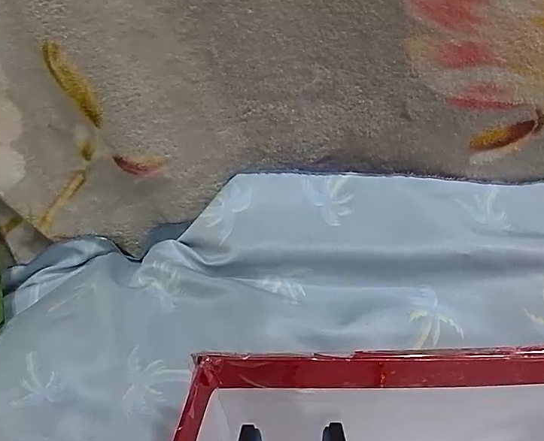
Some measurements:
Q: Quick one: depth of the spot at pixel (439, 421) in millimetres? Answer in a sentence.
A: That's 181 mm.
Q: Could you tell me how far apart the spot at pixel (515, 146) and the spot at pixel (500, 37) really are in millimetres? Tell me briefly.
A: Straight line: 82 mm.
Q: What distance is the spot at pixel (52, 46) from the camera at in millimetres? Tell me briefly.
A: Roughly 268 mm.
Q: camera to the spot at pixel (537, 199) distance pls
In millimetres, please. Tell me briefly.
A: 290 mm or so.
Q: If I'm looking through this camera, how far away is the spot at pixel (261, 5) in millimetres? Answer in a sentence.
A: I'd estimate 249 mm.
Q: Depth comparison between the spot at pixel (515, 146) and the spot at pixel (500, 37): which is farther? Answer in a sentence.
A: The spot at pixel (515, 146), it's more distant.
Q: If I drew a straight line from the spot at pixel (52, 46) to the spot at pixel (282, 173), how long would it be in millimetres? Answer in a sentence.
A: The distance is about 183 mm.
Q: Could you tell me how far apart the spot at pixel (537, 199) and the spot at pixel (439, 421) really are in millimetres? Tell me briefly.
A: Best guess: 190 mm.
